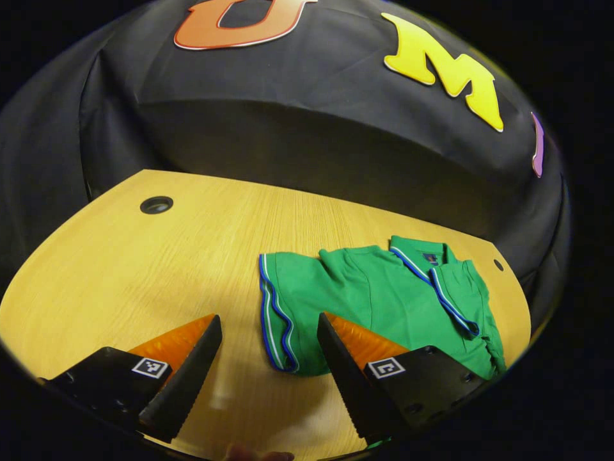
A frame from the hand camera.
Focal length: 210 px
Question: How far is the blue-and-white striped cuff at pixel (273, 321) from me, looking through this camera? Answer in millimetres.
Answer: 153mm from the camera.

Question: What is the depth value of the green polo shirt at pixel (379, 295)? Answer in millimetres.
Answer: The green polo shirt at pixel (379, 295) sits about 206mm away.

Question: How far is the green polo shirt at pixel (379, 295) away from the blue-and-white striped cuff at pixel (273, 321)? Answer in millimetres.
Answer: My estimate is 121mm.

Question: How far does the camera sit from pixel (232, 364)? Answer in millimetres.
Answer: Somewhere near 116mm.

